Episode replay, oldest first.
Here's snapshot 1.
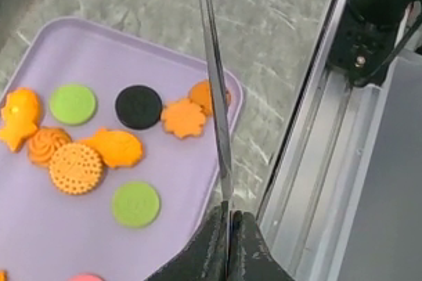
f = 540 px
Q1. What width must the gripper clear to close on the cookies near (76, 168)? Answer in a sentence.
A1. The width across the cookies near (76, 168) works out to 4.8 centimeters.

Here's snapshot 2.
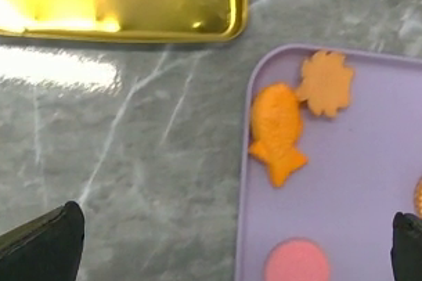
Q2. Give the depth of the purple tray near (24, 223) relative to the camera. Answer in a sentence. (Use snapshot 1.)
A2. The range from the camera to the purple tray near (24, 223) is 48.5 centimeters.

